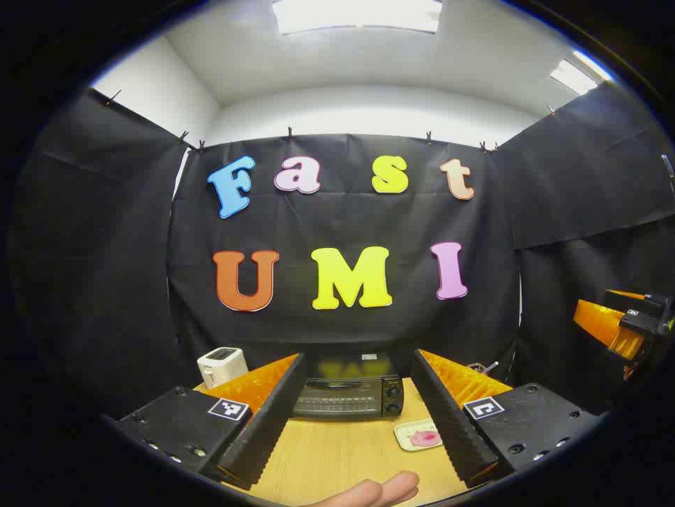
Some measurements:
Please report the distance between the lens and the surface at column 368, row 143.
41.0 inches
Where along the depth axis is the surface at column 421, row 158, counting from the camera?
40.5 inches
depth from camera for the surface at column 497, row 304
33.6 inches
What is the Euclidean distance between the surface at column 381, row 196 and the surface at column 204, row 186?
34.9 inches
Is the surface at column 268, row 348 further back in the scene than the surface at column 381, row 196?
no
Say the depth of the surface at column 204, row 186.
37.7 inches
So how far away from us is the surface at column 493, row 239 in this picture?
35.8 inches
Distance from the surface at column 497, row 304 to the surface at column 493, row 239?
14.5 inches
